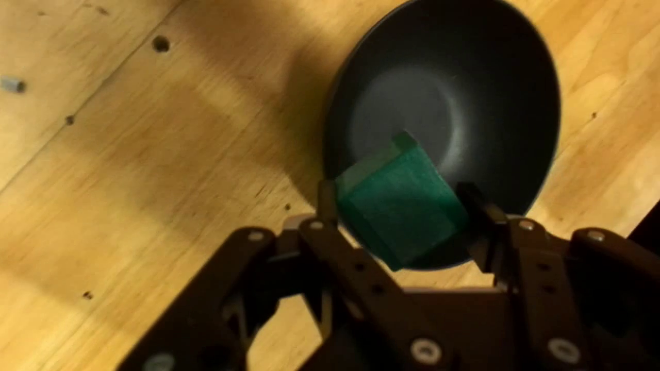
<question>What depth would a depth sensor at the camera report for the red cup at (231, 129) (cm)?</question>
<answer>Not in view.</answer>
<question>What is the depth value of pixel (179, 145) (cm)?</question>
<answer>About 23.8cm.</answer>
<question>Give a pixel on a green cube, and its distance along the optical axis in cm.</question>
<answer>(407, 196), 15.1cm</answer>
